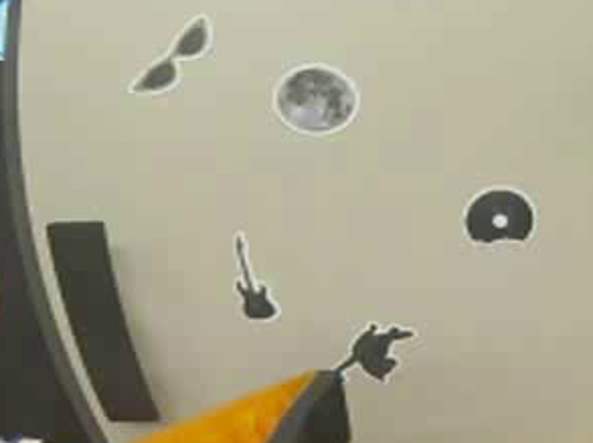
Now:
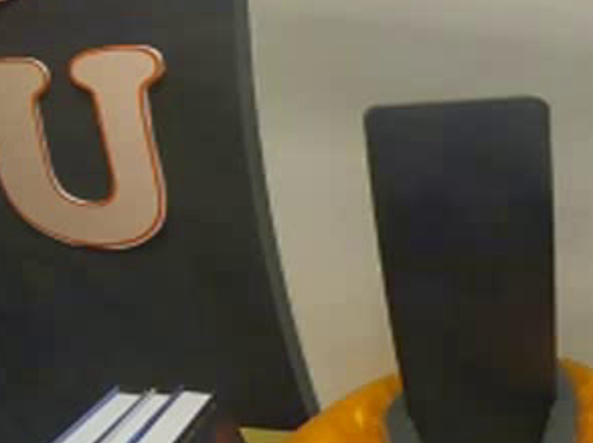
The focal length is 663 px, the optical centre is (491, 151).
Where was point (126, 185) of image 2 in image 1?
out of view
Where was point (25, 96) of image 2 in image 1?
out of view
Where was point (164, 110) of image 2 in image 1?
out of view
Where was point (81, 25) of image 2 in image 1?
out of view
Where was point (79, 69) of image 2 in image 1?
out of view
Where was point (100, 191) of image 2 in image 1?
out of view
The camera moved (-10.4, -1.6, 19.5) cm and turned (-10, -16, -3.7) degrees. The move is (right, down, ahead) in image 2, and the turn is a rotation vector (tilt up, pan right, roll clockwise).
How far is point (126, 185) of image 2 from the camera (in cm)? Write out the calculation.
In image 1: out of view, so can't triangulate
Depth ~ 75.8 cm
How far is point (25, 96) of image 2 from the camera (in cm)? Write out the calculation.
In image 1: out of view, so can't triangulate
Depth ~ 77.2 cm
